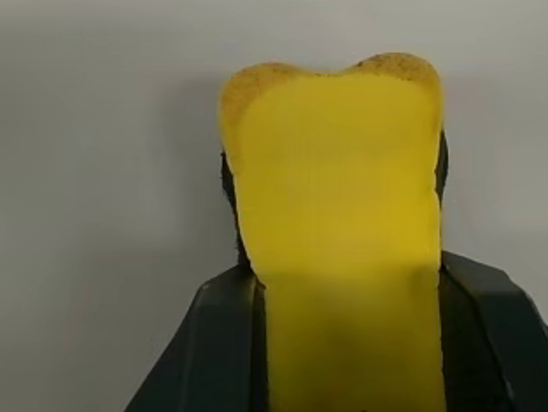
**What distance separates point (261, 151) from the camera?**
about 95 millimeters

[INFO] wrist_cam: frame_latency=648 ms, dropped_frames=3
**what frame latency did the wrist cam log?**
648 ms

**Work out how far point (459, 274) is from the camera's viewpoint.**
about 85 millimeters

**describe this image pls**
A yellow object with a rounded, two-lobed tan end sits between dark gripper fingers against a plain grey background.

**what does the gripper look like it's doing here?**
It seems to be gripping or picking up a yellow object.

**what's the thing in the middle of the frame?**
a yellow object with a two-lobed top edge

